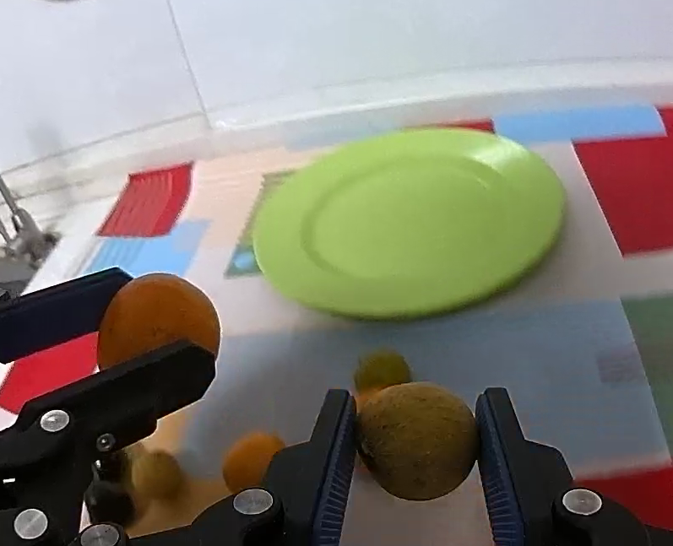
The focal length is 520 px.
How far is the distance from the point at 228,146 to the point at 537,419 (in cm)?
38.9

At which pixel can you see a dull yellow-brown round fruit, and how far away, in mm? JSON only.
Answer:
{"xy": [419, 441], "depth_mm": 104}

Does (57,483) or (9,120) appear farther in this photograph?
(9,120)

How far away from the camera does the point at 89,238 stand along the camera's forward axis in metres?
0.496

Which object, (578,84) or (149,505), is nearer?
(149,505)

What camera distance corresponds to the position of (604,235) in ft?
1.032

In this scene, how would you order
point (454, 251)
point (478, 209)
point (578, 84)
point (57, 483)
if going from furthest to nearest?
point (578, 84) > point (478, 209) > point (454, 251) > point (57, 483)

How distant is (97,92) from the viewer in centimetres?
49.1

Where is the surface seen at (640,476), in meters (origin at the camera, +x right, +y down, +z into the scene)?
(0.133, 0.094, 0.192)

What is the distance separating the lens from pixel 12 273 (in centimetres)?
52.4

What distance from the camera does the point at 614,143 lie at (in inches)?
15.30

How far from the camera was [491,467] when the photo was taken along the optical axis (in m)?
0.092

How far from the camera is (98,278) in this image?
0.158m

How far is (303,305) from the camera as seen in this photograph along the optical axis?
31.2 centimetres

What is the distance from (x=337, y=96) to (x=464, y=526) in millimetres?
384

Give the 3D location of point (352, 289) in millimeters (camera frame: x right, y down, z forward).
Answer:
(10, 10, 319)

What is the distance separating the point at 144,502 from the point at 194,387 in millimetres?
164

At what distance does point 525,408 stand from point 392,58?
327 mm
